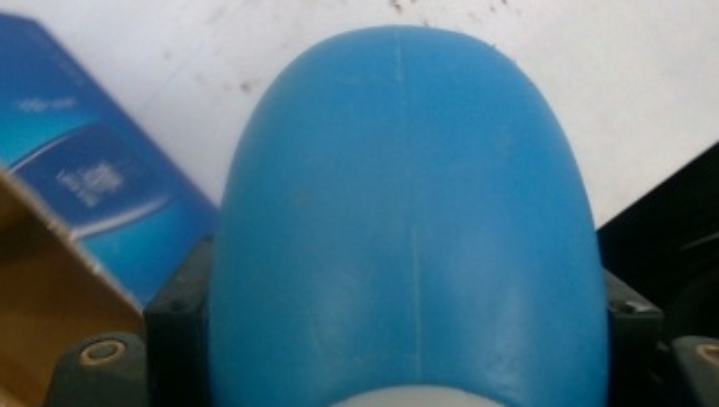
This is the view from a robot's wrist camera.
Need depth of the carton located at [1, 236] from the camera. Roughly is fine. around 0.29 meters
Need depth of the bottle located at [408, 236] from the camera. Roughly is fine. around 0.07 meters
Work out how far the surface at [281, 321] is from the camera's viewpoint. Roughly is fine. around 0.06 meters
